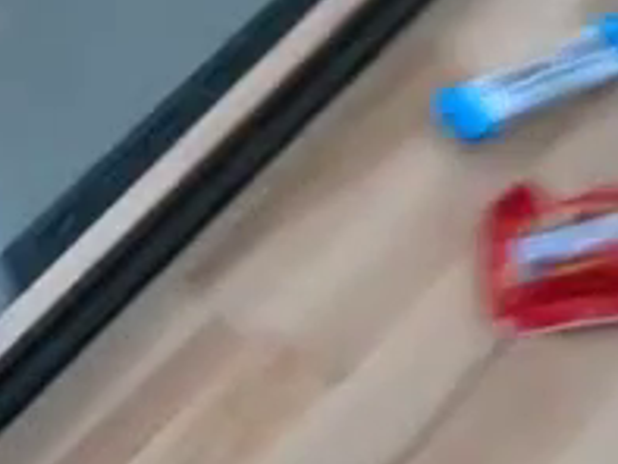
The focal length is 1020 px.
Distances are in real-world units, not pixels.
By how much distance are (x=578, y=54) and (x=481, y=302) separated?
126 millimetres

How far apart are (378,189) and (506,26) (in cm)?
10.8

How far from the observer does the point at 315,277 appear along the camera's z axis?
476mm

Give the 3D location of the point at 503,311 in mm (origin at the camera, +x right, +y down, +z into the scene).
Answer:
(81, 36, 468)

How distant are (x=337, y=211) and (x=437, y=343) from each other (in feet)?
0.254

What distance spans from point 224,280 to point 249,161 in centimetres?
5.8

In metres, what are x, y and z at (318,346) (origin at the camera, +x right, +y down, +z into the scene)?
(0.003, 0.051, 0.461)

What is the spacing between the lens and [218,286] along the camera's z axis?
18.61 inches

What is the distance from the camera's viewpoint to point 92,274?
459mm

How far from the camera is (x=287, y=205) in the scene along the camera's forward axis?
19.37 inches

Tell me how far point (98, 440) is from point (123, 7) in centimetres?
123.5

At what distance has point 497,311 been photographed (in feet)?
1.536

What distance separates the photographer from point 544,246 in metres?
0.466

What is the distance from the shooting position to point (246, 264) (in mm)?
478

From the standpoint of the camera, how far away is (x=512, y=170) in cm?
50.3

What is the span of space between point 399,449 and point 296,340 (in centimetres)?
6.6

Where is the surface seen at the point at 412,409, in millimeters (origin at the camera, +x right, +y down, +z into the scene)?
(43, 77, 450)

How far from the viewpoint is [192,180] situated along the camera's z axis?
48.1cm
